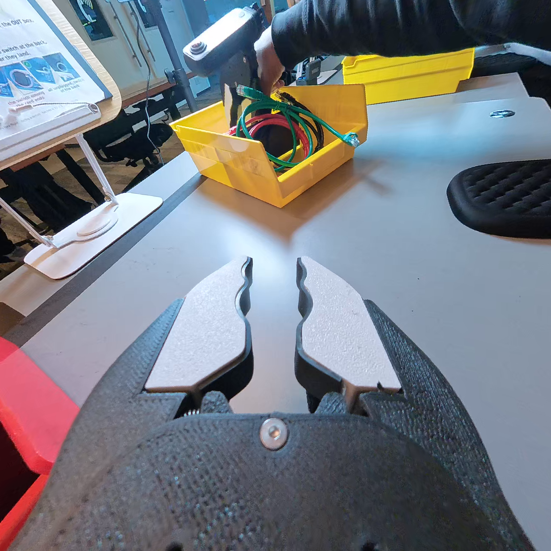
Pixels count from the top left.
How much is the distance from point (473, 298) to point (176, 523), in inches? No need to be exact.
About 10 inches.
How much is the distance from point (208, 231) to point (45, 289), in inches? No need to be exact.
About 10 inches.
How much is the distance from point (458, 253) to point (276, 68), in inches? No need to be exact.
About 16 inches.
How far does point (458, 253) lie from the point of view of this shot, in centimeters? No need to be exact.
24 centimeters.
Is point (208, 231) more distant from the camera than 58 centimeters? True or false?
false
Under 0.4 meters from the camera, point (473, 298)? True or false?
true
